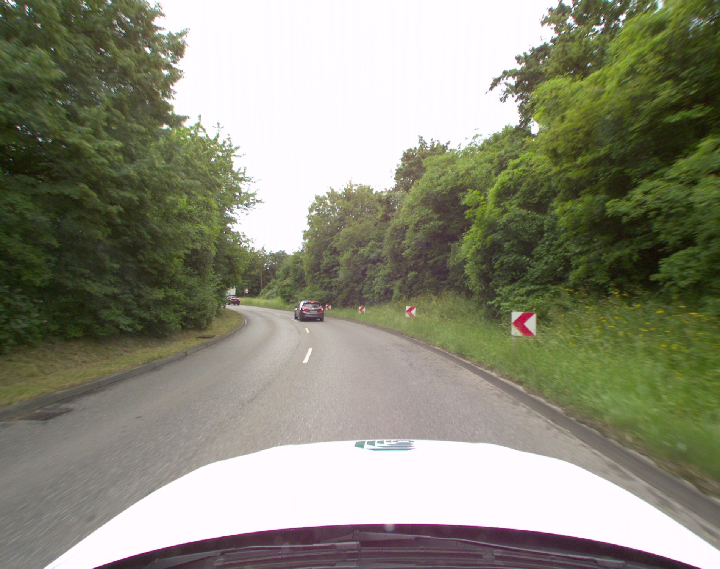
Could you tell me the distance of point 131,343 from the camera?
11.5 metres

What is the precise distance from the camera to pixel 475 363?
7739mm

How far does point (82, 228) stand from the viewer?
909cm

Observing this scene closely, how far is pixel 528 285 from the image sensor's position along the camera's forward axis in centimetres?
1173

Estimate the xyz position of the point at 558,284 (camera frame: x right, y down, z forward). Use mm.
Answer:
(6201, -6, 11099)

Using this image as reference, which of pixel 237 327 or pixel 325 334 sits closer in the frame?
pixel 325 334

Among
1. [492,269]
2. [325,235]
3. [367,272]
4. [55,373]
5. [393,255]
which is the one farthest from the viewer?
[325,235]

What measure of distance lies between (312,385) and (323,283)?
119 feet

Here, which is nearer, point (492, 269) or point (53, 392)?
point (53, 392)

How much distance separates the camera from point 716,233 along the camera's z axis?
5.71 metres

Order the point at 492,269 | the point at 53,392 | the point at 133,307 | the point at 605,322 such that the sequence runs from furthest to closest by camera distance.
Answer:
1. the point at 492,269
2. the point at 133,307
3. the point at 605,322
4. the point at 53,392

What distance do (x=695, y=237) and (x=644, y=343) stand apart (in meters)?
2.59

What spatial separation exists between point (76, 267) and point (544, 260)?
12588mm

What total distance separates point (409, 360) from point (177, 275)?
945 cm

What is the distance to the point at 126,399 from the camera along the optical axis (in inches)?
241

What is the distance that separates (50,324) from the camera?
29.7 ft

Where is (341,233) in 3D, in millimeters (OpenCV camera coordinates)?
(-2041, -5600, 42230)

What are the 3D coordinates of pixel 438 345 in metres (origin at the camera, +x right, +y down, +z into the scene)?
(2.40, 1.85, 10.98)

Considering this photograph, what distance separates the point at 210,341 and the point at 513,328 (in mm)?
10655

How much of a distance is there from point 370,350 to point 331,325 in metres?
12.0

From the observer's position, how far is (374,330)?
1873cm

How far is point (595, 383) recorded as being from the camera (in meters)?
4.35

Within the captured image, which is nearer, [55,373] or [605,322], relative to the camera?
[605,322]
